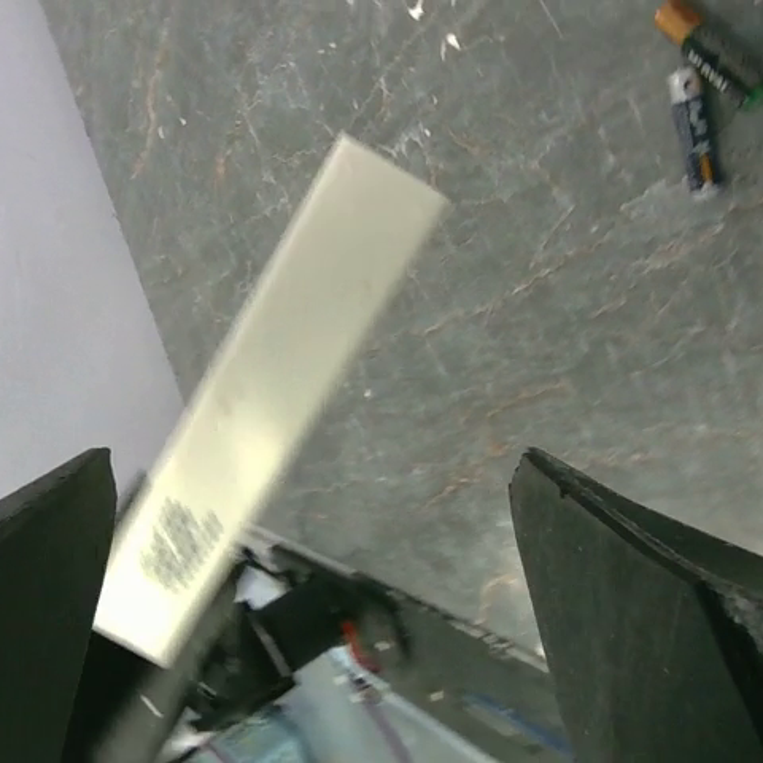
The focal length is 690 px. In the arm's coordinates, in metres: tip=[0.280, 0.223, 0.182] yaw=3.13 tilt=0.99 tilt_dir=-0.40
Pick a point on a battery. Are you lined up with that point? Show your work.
Battery: pixel (687, 86)
Going straight down, the gripper lands at: (728, 276)
Error right in the picture: about -0.028 m
Error up in the picture: about 0.058 m
Picture right, in the arm's axes = (cos(yaw), sin(yaw)) = (cos(3.13), sin(3.13)) = (-1.000, 0.012)
Picture up, in the arm's axes = (-sin(yaw), cos(yaw)) = (-0.012, -1.000)
Move = error right * picture right + error up * picture up = -0.028 * (-1.000, 0.012) + 0.058 * (-0.012, -1.000) = (0.027, -0.058) m
Target = tip + move = (0.280, 0.223) + (0.027, -0.058) = (0.307, 0.165) m
Length of the move = sqrt(0.027^2 + (-0.058)^2) = 0.064 m
Lined up (within 0.02 m)? 0.064 >= 0.02, so no
